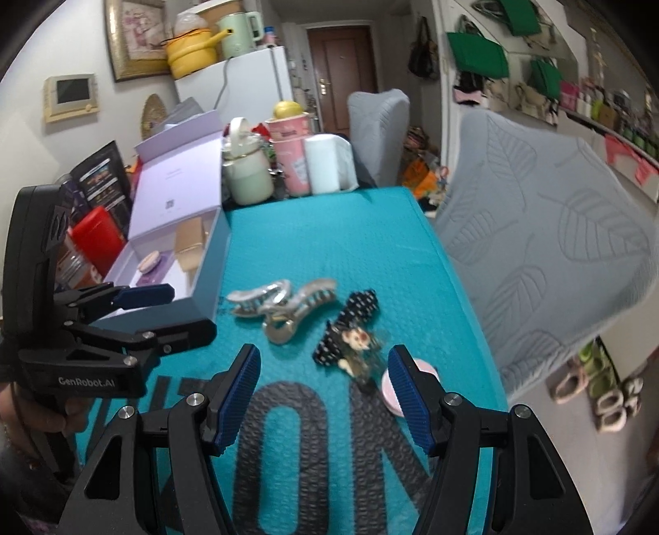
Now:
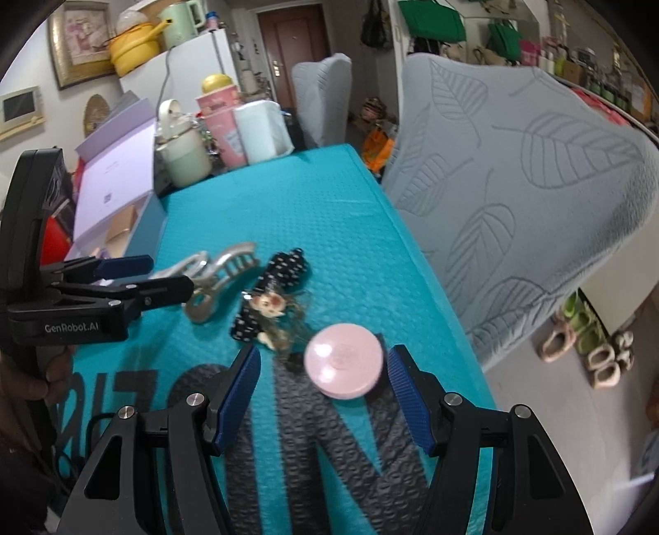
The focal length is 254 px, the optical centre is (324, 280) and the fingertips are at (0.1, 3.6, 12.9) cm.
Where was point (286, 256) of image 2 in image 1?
[363, 296]
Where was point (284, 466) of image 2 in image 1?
[354, 468]
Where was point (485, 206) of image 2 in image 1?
[523, 266]
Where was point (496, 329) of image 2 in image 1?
[520, 371]
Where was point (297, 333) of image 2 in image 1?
[375, 363]
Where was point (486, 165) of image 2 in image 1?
[528, 229]
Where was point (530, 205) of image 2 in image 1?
[559, 272]
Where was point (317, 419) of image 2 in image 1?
[384, 431]
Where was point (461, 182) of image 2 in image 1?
[505, 241]
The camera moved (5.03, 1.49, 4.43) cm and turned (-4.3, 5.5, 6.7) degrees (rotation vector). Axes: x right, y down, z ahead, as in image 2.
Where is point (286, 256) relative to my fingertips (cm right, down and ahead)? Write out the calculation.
Same point in image 1: (363, 296)
Lens distortion: small
With the camera's turn undone = (363, 296) rotated by (4.3, -5.5, -6.7) degrees = (339, 274)
Parallax in x = 339 - 286 = 53 px
Pixels from centre = 339 - 324 = 15 px
Depth = (focal length * move right - pixels from centre * move ahead) / parallax = (254 * 5.03 - 15 * 4.43) / 53 = (1277.62 - 66.45) / 53 = 1211.17 / 53 = 22.9 cm
Right of the camera ≈ -3.5 cm
Down from the camera ≈ -2.3 cm
From the fingertips = (right, down, depth) - fingertips = (-3.5, -2.3, 22.9) - (0.1, 3.6, 12.9) = (-3.6, -5.9, 10.0) cm
Between the fingers? no
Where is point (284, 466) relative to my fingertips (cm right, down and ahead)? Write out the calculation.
Same point in image 1: (354, 468)
Lens distortion: too large to triangulate
Estimated depth ≈ 13.0 cm
Right of the camera ≈ -2.6 cm
Down from the camera ≈ 12.0 cm
From the fingertips = (right, down, depth) - fingertips = (-2.6, 12.0, 13.0) - (0.1, 3.6, 12.9) = (-2.7, 8.4, 0.1) cm
Between the fingers? no
